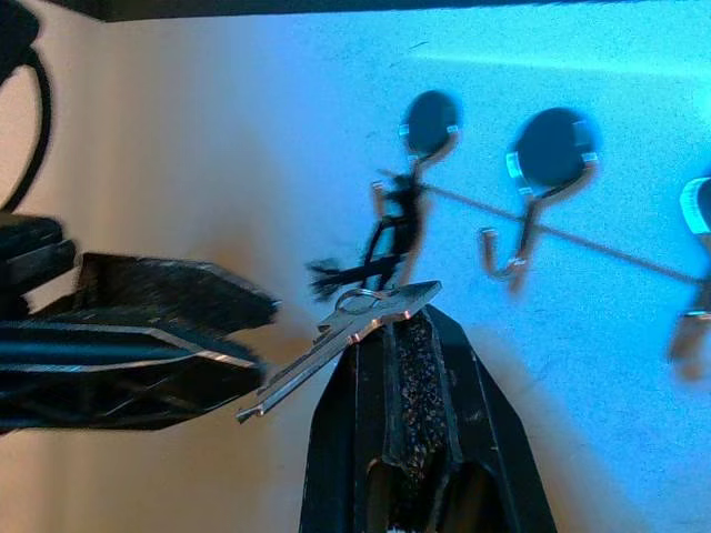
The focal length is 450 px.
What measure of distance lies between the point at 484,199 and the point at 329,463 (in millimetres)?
84

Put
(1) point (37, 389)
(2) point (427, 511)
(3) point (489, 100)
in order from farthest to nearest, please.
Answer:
(3) point (489, 100)
(1) point (37, 389)
(2) point (427, 511)

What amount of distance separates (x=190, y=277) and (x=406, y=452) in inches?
3.46

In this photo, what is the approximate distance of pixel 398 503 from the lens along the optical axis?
0.215 feet

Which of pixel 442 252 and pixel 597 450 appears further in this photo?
pixel 442 252

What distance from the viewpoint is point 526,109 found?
11.6 centimetres

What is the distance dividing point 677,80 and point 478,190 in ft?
0.162

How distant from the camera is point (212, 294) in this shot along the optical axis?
0.425 ft

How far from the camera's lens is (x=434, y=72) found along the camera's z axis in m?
0.136

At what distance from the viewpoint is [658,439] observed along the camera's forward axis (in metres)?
0.094

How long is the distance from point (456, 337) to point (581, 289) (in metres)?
0.041

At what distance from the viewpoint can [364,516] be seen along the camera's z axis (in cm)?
6.1

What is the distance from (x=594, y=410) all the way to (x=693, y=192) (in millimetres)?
51

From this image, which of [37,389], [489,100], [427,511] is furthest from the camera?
[489,100]

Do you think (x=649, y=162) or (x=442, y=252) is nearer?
(x=649, y=162)

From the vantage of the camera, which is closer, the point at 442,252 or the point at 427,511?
the point at 427,511

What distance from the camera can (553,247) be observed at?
111mm

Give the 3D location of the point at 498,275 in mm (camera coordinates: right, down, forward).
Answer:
(38, 4, 121)

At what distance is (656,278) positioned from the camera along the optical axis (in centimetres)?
9.7

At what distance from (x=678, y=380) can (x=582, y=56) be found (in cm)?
7.6

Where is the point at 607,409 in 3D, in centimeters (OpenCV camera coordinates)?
(5.7, 3.3, 10.1)

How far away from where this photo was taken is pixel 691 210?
0.092m

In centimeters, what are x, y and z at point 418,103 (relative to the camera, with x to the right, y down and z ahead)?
(2.0, -5.0, 14.1)
